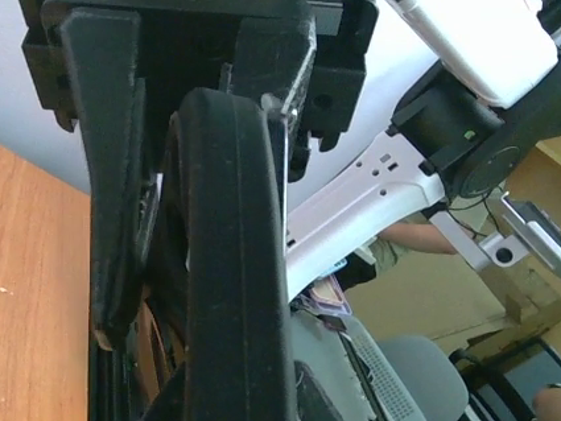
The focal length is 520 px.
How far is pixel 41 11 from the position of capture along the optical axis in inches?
5.06

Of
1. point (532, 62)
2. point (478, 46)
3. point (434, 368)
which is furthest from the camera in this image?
point (434, 368)

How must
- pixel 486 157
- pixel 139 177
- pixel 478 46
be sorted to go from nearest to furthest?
1. pixel 139 177
2. pixel 478 46
3. pixel 486 157

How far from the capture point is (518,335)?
2.890 m

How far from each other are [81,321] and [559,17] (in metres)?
0.715

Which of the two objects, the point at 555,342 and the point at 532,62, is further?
the point at 555,342

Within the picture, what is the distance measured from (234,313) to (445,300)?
10.129 feet

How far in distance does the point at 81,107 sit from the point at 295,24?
0.057 metres

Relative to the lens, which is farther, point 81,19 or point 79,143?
point 79,143

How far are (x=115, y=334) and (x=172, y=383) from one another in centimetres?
3.0

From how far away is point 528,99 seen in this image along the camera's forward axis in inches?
15.43

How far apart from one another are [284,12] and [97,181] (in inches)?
2.55

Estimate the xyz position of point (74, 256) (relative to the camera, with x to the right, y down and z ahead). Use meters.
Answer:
(-0.234, 0.053, 0.569)

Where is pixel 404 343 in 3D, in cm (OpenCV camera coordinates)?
(33.9, 36.8, 146.4)

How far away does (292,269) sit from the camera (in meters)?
0.443

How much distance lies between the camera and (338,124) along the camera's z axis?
0.568 feet

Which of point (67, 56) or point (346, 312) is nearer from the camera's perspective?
point (67, 56)

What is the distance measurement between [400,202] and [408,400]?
104.4 cm

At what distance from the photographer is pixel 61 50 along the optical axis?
0.146 meters

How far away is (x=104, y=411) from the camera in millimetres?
449

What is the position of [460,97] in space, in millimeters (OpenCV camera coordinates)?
(141, -90, 420)

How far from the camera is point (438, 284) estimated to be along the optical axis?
2968mm

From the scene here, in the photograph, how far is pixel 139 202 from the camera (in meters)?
0.113
